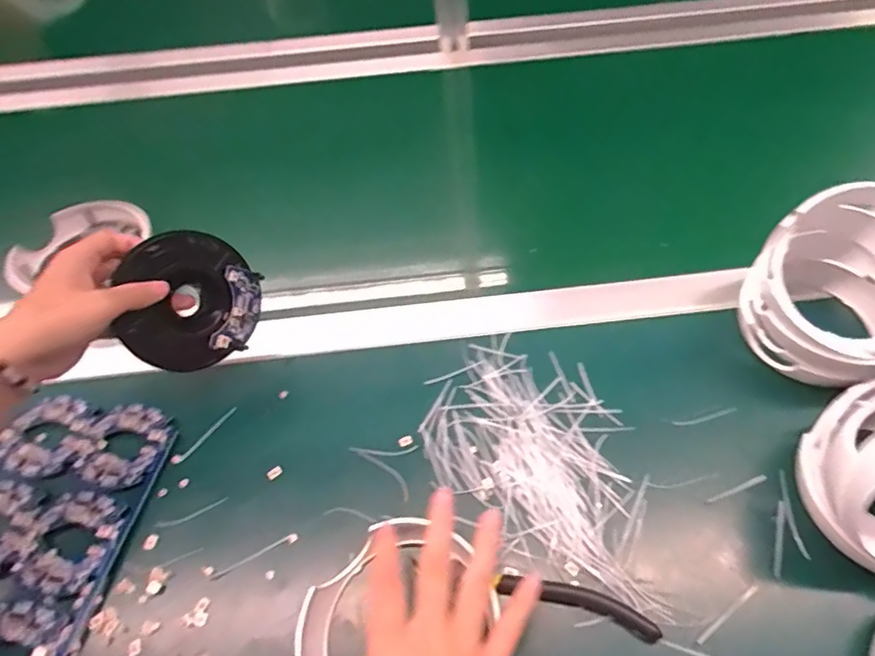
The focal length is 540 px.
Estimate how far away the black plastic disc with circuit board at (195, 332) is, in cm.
40.5
